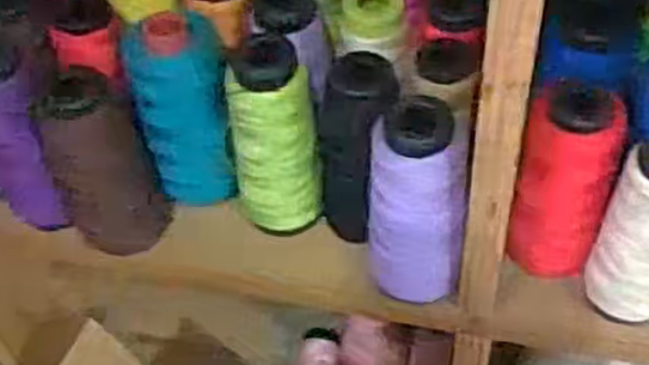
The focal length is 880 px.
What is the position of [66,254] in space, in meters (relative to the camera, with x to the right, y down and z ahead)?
(-0.198, 0.055, 0.679)

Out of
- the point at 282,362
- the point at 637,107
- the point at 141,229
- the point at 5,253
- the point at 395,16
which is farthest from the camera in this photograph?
the point at 282,362

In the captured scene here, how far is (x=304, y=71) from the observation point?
43.8 centimetres

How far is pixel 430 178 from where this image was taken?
402 mm

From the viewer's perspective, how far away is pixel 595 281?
443mm

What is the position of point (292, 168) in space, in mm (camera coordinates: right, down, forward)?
(-17, -7, 459)

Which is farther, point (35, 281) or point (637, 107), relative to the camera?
point (35, 281)

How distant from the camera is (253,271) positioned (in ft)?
2.832

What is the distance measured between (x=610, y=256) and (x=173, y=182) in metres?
0.232

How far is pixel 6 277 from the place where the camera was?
0.635 meters

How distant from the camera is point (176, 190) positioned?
48.4 cm

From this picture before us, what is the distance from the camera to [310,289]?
2.829 feet

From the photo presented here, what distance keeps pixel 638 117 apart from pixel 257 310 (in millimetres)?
523

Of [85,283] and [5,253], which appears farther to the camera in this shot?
[85,283]

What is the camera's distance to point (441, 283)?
443mm

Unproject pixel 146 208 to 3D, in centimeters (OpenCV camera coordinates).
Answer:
(-9.8, 1.5, 48.8)

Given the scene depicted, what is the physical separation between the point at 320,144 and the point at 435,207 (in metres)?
0.079

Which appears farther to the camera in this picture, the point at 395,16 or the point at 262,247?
the point at 262,247

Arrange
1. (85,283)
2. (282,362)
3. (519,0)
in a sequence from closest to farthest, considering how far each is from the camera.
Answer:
(519,0), (85,283), (282,362)

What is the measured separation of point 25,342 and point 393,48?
379 millimetres

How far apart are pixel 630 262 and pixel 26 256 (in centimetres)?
43.4

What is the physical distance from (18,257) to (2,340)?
6.0cm

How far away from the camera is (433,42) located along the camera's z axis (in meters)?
0.425
